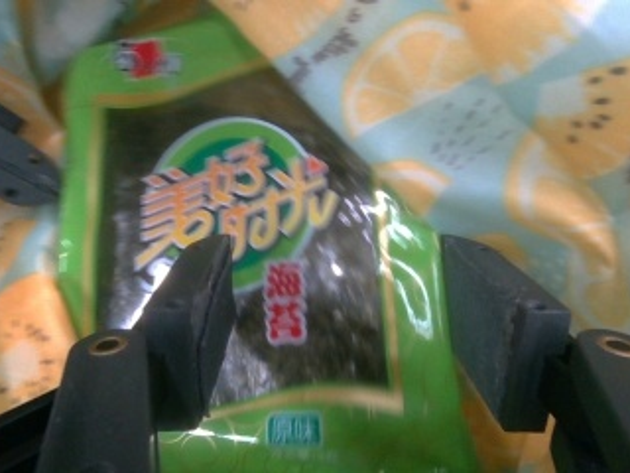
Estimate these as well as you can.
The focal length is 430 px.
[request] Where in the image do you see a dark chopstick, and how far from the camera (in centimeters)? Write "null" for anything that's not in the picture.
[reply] null
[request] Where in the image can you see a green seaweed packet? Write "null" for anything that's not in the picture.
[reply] (252,294)
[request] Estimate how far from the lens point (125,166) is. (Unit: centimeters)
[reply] 12.8 centimetres
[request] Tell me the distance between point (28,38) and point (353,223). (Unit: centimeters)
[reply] 12.1 centimetres
